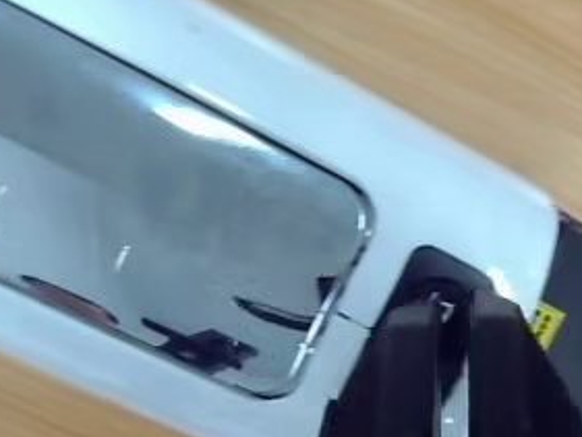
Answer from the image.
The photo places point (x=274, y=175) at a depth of 13.3 centimeters.
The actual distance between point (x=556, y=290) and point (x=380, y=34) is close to 21.8 centimeters.
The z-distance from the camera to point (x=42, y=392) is 36.6 centimeters.
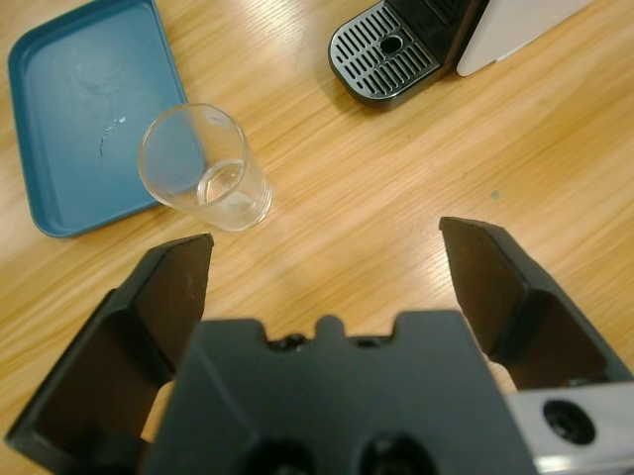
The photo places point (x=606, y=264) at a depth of 24.7 centimeters.
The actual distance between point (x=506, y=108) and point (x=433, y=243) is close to 14.6 centimeters.
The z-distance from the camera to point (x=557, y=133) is 26.4 centimeters.
